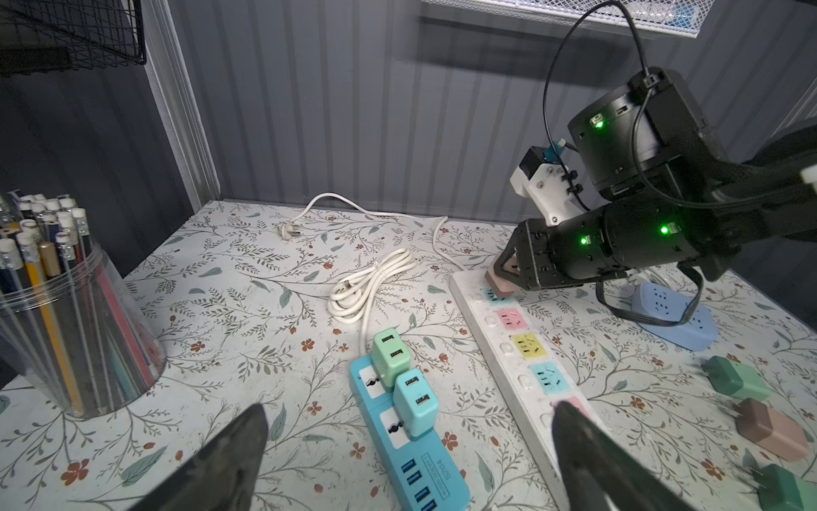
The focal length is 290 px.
If an object at the centre and the white power strip at column 534, row 382 were listed from left to right, would the white power strip at column 534, row 382 be listed after or before the centre object?
after
Which side of the white power strip at column 534, row 382 is its far side from the gripper, right or left, as the camera sees it?
right
